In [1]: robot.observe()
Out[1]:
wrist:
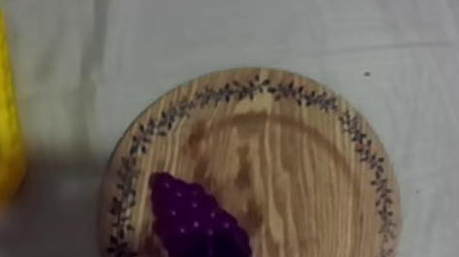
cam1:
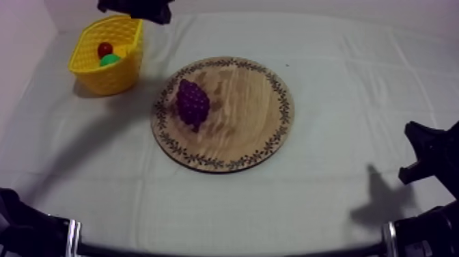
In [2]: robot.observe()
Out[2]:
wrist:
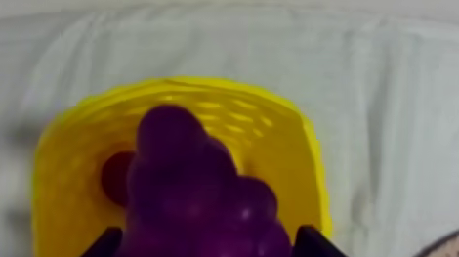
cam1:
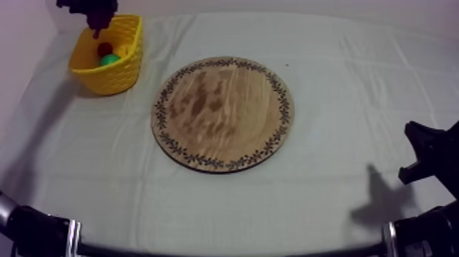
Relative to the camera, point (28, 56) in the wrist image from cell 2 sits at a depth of 390 millimeters.
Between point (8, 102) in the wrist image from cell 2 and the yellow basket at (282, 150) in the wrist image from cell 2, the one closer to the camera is the yellow basket at (282, 150) in the wrist image from cell 2.
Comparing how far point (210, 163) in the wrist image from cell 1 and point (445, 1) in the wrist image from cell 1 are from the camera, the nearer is point (210, 163) in the wrist image from cell 1.
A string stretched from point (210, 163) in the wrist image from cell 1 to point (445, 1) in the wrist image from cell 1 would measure 467 millimeters.
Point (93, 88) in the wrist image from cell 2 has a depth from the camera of 377 millimeters.
